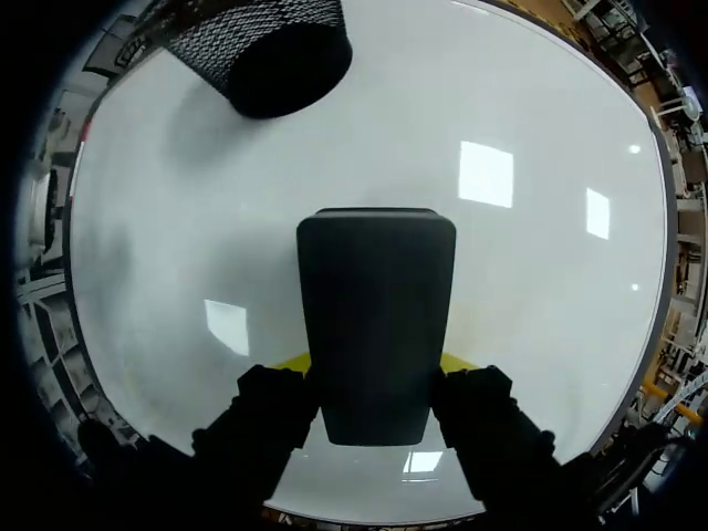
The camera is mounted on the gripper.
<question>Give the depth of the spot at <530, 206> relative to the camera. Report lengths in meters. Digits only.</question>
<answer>0.107</answer>
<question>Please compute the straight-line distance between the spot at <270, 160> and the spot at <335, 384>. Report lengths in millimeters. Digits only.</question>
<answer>113</answer>
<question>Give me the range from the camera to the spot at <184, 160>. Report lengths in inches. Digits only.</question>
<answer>4.2</answer>
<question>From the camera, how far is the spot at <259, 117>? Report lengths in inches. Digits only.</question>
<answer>4.1</answer>
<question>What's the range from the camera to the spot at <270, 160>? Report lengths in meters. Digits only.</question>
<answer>0.107</answer>
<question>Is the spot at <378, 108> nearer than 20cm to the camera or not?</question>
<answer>Yes.</answer>
